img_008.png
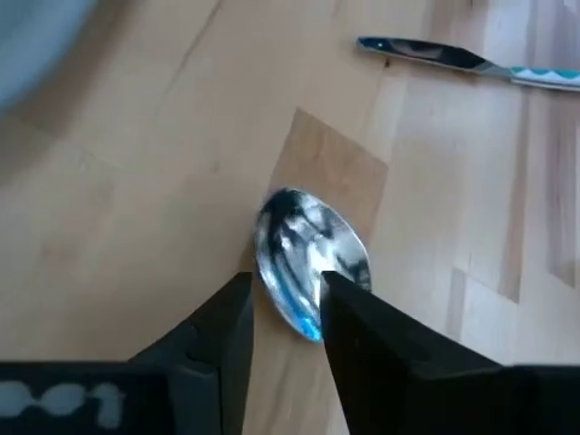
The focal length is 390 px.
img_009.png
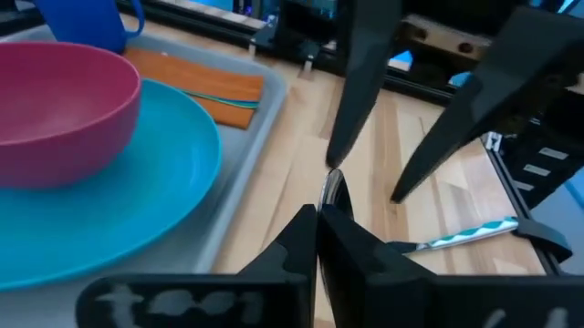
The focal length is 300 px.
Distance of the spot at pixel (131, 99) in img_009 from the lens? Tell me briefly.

21.8 cm, roughly.

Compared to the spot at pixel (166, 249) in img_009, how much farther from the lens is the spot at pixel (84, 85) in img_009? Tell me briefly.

4.1 cm.

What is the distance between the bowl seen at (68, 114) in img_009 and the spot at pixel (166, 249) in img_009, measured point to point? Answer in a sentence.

My estimate is 16.1 cm.

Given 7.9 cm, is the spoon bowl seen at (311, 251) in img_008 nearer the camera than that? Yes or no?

No.

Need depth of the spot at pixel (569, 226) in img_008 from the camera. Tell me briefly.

23.0 cm, roughly.

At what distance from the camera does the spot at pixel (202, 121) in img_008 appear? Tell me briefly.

Roughly 12.8 cm from the viewpoint.

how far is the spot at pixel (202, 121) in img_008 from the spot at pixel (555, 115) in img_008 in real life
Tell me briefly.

22.9 cm

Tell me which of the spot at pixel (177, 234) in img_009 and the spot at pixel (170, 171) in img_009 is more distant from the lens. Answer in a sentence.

I think the spot at pixel (170, 171) in img_009.

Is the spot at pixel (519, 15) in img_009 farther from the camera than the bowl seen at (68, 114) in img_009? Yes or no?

No.

